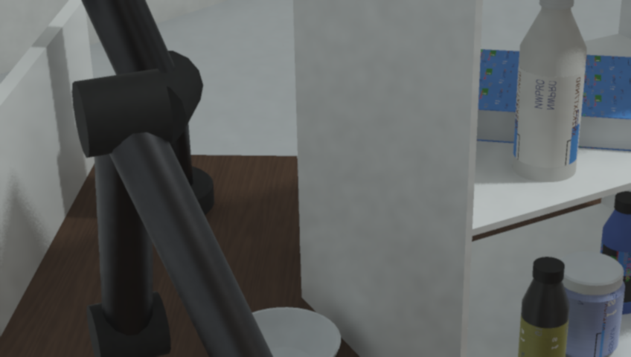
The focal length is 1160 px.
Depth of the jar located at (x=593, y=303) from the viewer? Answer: 118.4 cm
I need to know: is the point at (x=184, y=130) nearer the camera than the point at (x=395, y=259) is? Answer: no
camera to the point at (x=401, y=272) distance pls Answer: 111.7 cm
